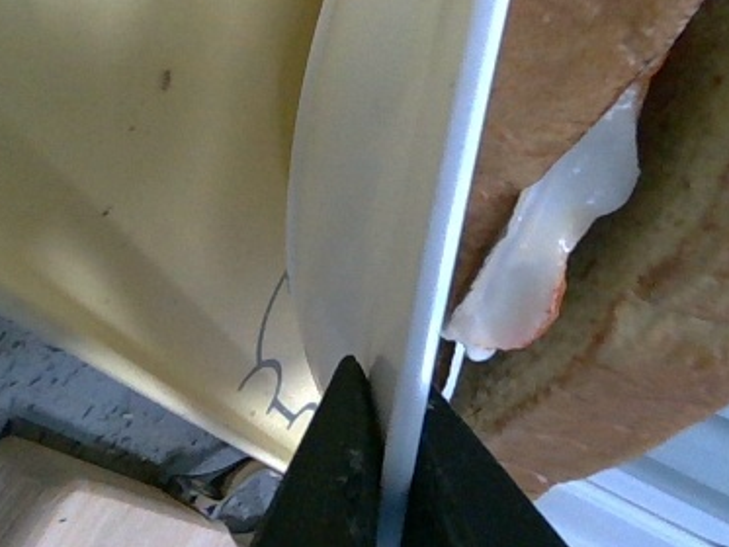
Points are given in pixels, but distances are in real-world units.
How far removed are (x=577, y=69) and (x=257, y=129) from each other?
6.5 centimetres

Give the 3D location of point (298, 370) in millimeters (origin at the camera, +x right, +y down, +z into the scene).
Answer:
(-17, 24, 194)

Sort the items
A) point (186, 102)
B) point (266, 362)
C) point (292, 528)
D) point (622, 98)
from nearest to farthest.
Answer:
1. point (292, 528)
2. point (622, 98)
3. point (186, 102)
4. point (266, 362)

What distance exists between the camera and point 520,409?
0.404ft

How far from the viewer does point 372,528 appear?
0.239 ft

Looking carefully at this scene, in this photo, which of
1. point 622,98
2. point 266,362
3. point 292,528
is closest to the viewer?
point 292,528

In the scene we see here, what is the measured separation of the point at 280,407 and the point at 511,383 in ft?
0.27

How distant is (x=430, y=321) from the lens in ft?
0.26

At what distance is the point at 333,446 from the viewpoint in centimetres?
8.0

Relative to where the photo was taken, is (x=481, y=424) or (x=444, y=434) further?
(x=481, y=424)

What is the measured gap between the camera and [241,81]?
12.7 cm

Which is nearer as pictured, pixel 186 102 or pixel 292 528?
pixel 292 528

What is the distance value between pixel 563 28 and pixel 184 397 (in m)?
0.09

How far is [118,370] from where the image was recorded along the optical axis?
0.386 feet

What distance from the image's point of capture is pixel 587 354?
0.362ft

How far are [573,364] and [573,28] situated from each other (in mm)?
48

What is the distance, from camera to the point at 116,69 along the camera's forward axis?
0.332 feet

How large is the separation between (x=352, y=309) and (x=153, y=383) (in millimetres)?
46

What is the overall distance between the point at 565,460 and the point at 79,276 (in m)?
0.08

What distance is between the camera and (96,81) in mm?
99

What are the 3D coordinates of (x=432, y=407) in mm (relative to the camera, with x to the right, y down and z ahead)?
(7, 15, 89)

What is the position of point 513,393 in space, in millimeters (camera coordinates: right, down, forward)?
(23, 19, 124)

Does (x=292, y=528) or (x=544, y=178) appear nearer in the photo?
(x=292, y=528)
